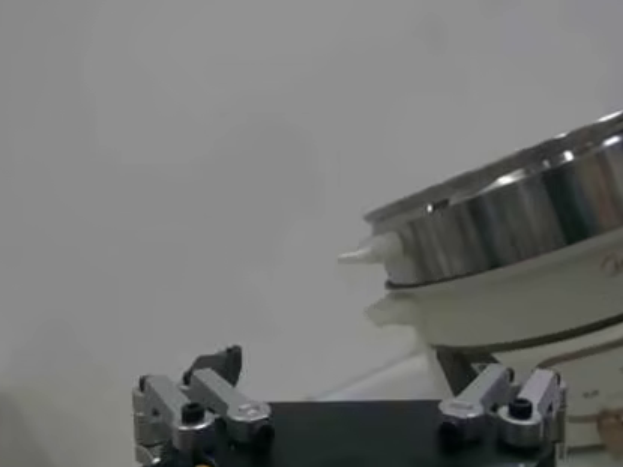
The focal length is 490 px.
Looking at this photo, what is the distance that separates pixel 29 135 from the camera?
2.084ft

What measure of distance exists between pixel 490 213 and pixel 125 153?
0.498m

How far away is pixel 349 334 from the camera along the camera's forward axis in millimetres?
727

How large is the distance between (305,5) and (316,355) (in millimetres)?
504

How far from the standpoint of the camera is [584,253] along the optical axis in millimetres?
333

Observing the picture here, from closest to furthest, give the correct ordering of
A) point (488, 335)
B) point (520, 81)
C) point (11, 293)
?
point (488, 335)
point (11, 293)
point (520, 81)

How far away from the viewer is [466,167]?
764 millimetres

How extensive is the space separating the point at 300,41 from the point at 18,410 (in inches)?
24.68

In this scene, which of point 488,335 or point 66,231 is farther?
point 66,231

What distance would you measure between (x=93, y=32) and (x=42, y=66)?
79mm

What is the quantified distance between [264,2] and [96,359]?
21.32 inches

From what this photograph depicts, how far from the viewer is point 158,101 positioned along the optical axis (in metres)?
0.669

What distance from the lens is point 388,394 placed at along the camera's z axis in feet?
2.083

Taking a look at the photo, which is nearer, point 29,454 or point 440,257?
point 440,257

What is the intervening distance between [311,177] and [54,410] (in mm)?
465

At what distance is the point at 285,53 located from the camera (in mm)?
704

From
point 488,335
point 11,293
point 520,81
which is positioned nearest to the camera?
point 488,335

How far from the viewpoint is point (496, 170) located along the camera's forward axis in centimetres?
34.5

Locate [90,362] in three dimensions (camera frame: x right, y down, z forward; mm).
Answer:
(-293, 171, 652)

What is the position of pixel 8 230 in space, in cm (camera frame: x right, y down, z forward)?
(-38.9, -0.4, 63.1)

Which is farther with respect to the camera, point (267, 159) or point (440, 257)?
point (267, 159)

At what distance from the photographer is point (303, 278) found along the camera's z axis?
0.712m

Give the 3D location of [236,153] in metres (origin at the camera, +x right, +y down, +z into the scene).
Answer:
(-0.104, -0.111, 0.691)
